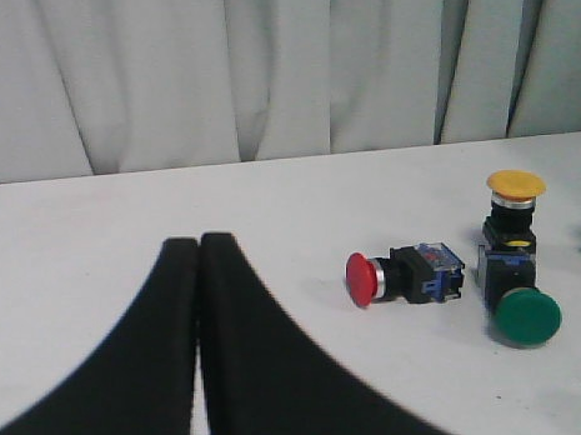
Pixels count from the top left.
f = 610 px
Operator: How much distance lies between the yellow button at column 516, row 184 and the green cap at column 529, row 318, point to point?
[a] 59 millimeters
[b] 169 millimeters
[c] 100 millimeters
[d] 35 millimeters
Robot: c
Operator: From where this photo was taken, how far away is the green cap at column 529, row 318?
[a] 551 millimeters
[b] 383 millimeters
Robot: b
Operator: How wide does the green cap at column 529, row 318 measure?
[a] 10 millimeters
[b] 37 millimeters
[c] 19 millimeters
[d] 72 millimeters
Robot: b
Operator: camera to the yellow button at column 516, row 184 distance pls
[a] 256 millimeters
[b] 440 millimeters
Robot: b
